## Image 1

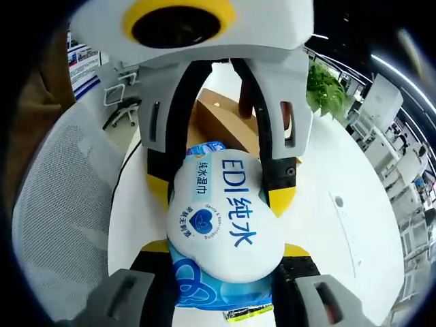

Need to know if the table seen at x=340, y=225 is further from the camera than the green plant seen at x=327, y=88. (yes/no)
no
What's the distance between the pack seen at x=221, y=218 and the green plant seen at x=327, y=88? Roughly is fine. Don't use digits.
sixty-one centimetres
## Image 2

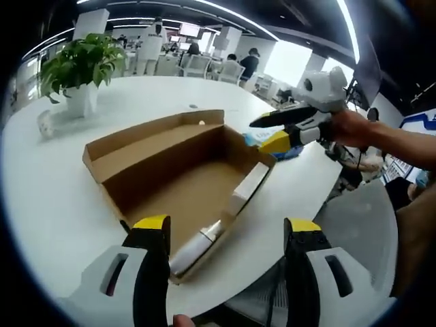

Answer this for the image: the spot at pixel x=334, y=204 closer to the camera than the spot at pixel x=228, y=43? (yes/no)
yes
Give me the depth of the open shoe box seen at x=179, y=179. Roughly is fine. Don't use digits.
twenty-nine centimetres
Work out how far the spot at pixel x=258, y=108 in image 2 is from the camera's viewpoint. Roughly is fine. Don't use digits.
eighty-six centimetres
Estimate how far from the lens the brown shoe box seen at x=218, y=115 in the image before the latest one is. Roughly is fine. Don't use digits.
thirty-three centimetres
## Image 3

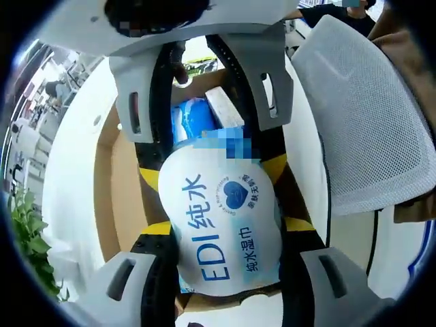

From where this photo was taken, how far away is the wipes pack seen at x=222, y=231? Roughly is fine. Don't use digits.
eight centimetres
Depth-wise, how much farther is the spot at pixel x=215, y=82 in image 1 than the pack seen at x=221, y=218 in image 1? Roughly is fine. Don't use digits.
sixty-five centimetres
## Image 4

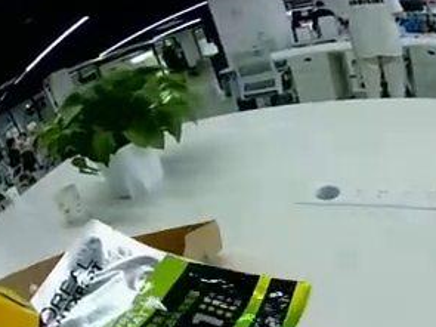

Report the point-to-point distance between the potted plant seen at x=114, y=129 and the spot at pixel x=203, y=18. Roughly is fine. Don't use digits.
five hundred fifty-one centimetres
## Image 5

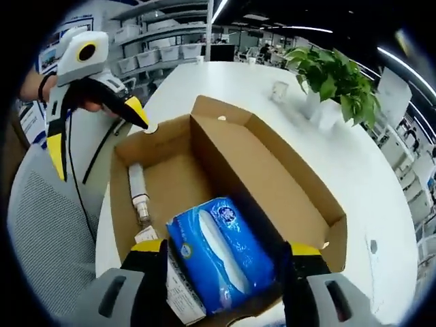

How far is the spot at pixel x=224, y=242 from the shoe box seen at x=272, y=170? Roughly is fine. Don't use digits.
fourteen centimetres
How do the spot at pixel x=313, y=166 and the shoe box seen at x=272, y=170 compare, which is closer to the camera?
the shoe box seen at x=272, y=170
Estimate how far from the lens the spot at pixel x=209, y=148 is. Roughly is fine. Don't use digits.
twenty-one centimetres
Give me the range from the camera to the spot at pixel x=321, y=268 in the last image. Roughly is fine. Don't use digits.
five centimetres
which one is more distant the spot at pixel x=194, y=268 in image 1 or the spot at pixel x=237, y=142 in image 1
the spot at pixel x=237, y=142 in image 1
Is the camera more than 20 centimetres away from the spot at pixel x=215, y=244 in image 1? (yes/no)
no
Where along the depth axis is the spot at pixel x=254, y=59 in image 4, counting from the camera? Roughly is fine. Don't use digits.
three hundred twenty-eight centimetres
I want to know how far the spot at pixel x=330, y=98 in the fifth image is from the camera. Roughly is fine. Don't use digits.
thirty-two centimetres
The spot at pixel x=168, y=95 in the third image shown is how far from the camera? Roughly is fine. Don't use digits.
eight centimetres
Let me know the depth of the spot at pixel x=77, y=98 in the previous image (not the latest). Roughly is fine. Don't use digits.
fifty-nine centimetres
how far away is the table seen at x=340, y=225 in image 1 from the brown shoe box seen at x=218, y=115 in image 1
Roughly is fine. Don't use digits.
forty-five centimetres
